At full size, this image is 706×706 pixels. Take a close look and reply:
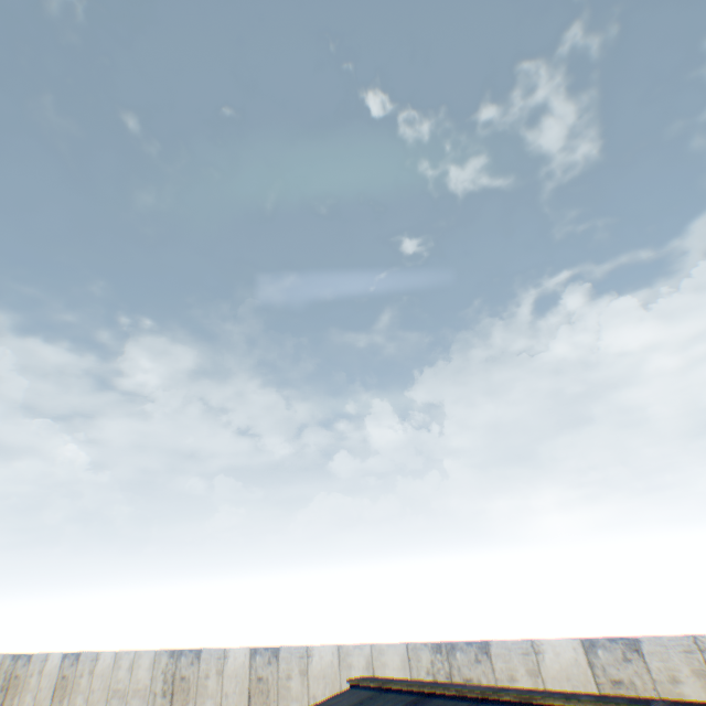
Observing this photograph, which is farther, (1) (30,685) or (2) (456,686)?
(1) (30,685)

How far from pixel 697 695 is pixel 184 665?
16.2 meters

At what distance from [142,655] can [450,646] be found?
1312 centimetres

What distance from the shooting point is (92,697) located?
15.0 metres

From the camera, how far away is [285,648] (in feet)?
41.1

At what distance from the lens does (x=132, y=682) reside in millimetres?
14508

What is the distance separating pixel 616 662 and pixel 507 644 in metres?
2.54

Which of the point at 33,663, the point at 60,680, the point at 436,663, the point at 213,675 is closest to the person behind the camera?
the point at 436,663

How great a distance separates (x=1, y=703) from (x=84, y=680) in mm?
5842

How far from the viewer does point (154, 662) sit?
47.4 feet

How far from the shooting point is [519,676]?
31.5 feet

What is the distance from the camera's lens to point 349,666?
11.4m

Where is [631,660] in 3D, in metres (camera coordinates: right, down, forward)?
(6.99, 7.71, 8.86)

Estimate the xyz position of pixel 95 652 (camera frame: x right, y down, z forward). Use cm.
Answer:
(-1163, 1352, 1594)

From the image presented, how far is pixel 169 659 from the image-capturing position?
14.2 metres

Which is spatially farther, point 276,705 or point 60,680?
point 60,680

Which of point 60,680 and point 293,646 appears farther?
point 60,680

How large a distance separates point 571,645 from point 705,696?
8.57ft

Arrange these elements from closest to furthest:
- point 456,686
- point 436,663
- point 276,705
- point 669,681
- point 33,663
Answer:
1. point 456,686
2. point 669,681
3. point 436,663
4. point 276,705
5. point 33,663

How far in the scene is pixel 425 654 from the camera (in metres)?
10.7

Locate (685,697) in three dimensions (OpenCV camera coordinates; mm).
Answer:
(7766, 8049, 8242)

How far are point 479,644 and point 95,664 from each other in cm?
1691

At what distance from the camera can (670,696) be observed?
834cm
